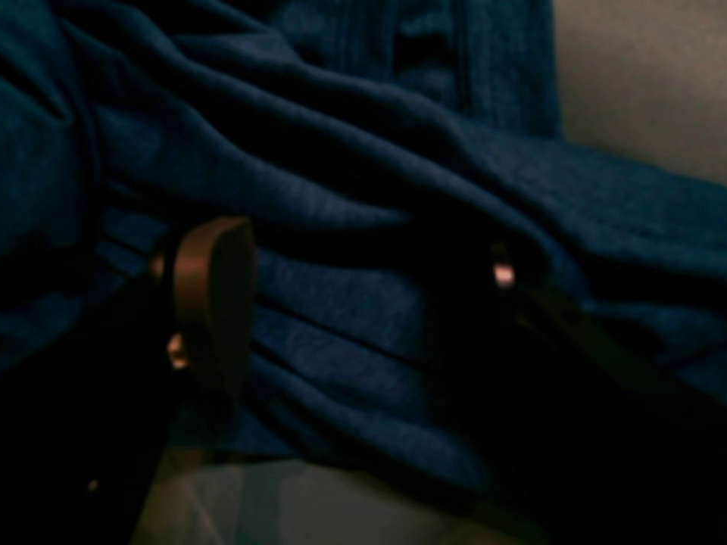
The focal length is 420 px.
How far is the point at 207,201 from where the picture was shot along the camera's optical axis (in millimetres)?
123

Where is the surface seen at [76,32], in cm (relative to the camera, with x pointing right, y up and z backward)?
(-9.1, 7.6, -12.7)

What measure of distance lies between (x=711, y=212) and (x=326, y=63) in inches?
4.29

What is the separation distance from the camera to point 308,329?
0.110 meters

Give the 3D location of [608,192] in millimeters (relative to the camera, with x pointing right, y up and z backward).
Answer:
(58, 19, -101)

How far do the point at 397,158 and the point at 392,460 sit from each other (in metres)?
0.073

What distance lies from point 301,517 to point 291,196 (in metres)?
0.091

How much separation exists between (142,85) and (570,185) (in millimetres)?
126

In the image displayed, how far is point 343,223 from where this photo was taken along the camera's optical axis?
0.103m

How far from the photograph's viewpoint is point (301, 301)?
0.360 ft

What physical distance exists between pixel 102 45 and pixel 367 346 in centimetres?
12.4

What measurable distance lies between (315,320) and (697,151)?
100mm

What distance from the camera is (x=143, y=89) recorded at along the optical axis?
0.127 metres

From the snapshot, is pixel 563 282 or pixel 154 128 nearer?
pixel 563 282

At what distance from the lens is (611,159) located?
108 mm

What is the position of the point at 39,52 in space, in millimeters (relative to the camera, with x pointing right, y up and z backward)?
(-95, 64, -116)

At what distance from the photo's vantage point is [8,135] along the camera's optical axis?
110 millimetres

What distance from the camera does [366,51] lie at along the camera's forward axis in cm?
12.5

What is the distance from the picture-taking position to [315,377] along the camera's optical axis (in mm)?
110
